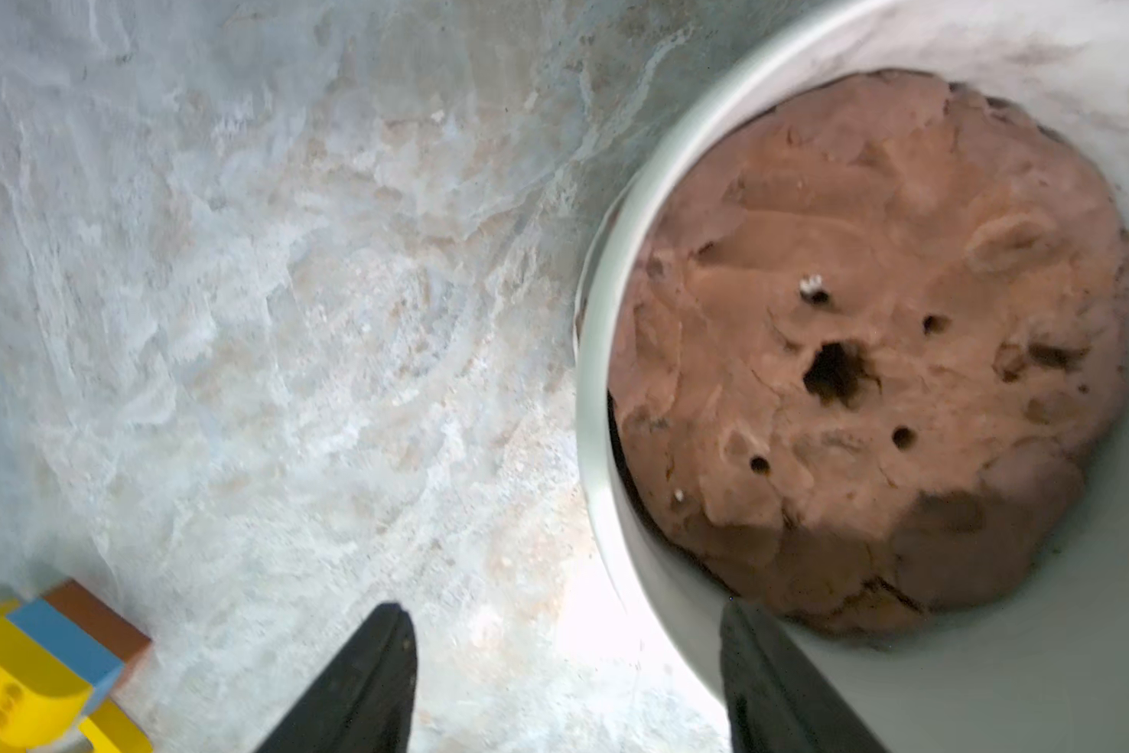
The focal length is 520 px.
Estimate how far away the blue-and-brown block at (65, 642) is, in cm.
29.7
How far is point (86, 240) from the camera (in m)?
0.312
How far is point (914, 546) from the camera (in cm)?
17.9
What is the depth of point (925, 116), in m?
0.157
